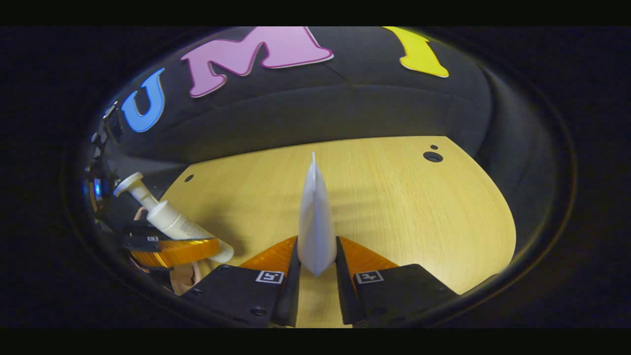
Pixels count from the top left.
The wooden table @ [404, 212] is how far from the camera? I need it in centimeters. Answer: 22.5 centimeters from the camera.
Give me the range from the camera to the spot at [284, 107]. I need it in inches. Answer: The camera is 13.5 inches from the spot at [284, 107].
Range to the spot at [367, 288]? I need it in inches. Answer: Somewhere near 2.3 inches.
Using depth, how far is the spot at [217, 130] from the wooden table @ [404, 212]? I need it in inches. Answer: About 23.4 inches, straight-line.
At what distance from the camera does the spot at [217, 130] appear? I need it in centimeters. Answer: It's roughly 38.8 centimeters from the lens.
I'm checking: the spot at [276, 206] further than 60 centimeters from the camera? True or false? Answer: false
